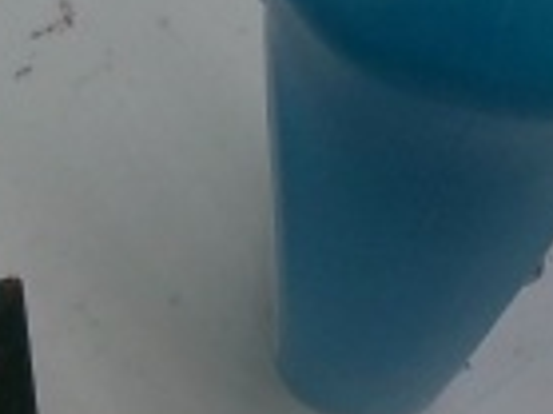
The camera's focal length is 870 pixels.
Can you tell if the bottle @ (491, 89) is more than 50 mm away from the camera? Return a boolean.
true
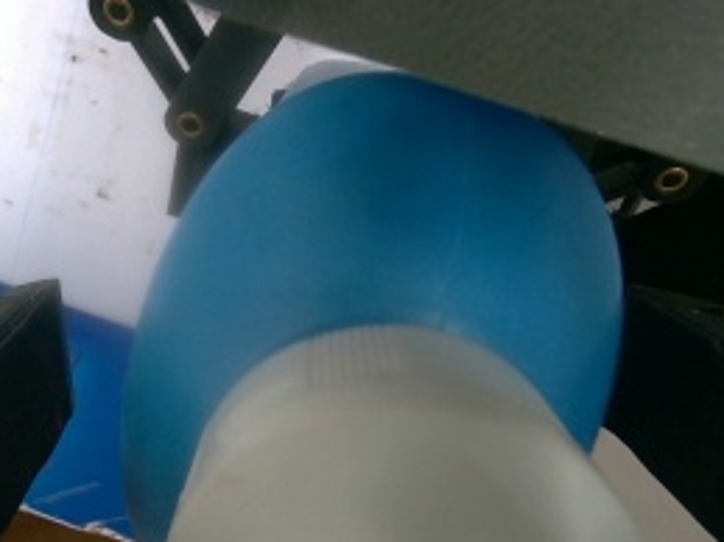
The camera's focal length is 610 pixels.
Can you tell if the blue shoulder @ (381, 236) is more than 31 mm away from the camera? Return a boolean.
true
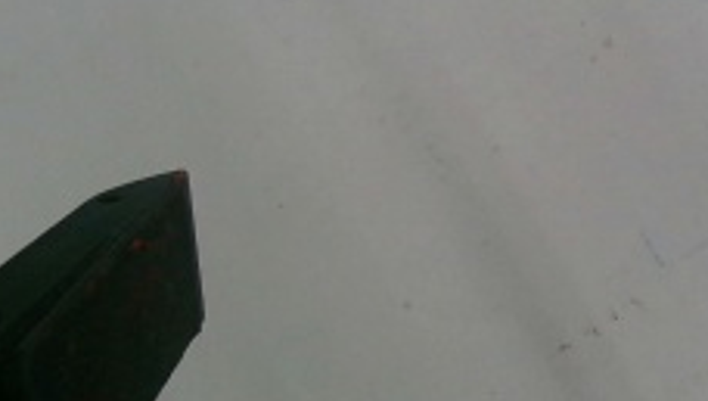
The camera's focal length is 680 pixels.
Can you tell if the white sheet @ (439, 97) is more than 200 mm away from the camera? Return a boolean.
true
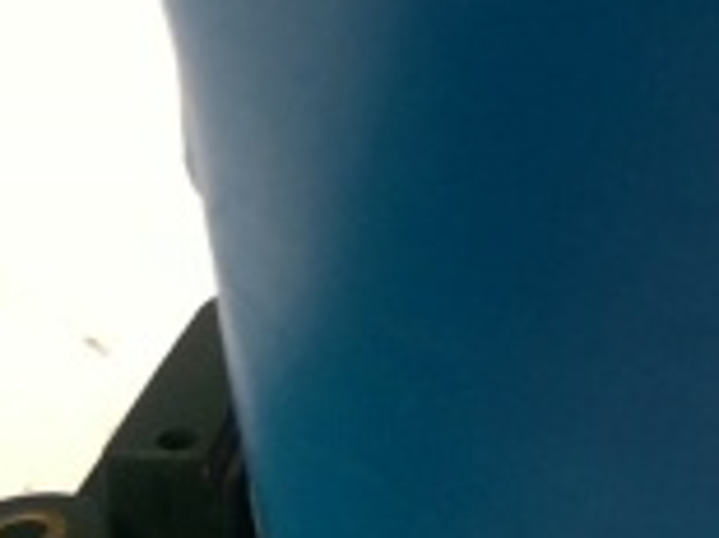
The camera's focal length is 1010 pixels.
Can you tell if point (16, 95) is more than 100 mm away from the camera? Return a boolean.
true
